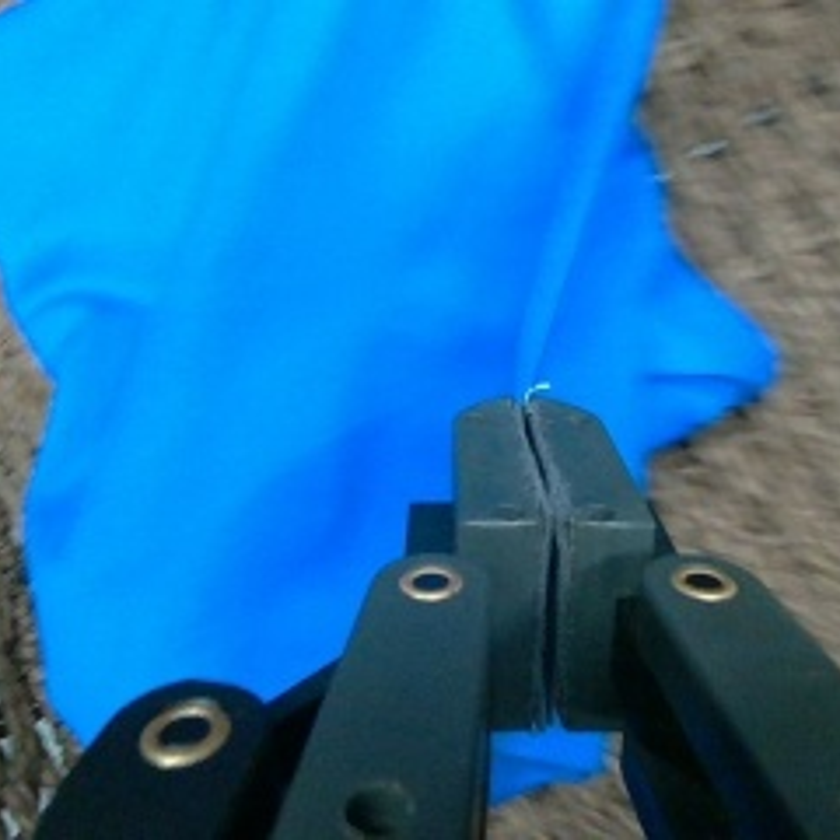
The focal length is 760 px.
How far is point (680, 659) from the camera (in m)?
0.06
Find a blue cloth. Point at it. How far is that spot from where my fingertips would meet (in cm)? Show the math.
Where the fingertips would meet: pixel (510, 471), depth ≈ 11.4 cm
Blue cloth: pixel (313, 197), depth ≈ 15.4 cm
Ahead = object depth - fingertip depth = 15.4 - 11.4 = 4.0 cm
Right of the fingertips ≈ -3.7 cm
Down from the fingertips ≈ -5.3 cm
Total distance = sqrt(ahead^2 + right^2 + down^2) = sqrt(4.0^2 + (-3.7)^2 + (-5.3)^2) = 7.6 cm
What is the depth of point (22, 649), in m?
0.17
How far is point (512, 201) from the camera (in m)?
0.15
